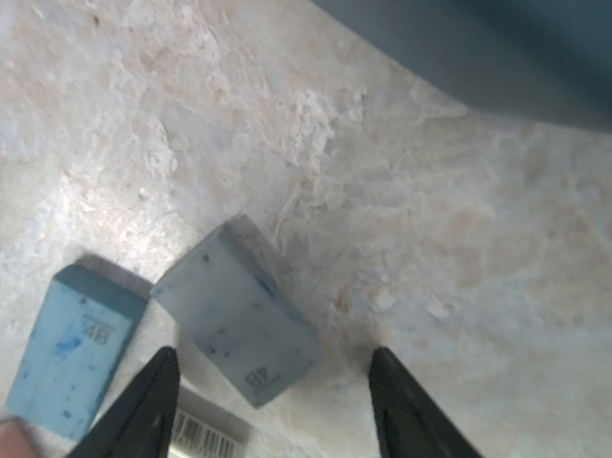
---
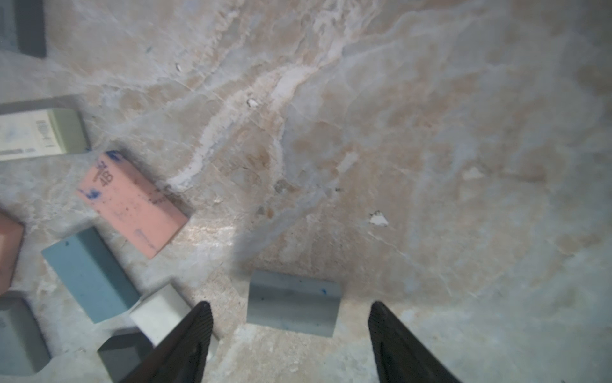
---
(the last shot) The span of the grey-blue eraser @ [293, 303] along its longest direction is 44 millimetres.
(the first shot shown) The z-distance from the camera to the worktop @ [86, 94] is 85 millimetres.
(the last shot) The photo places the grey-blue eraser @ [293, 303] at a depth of 104 millimetres.
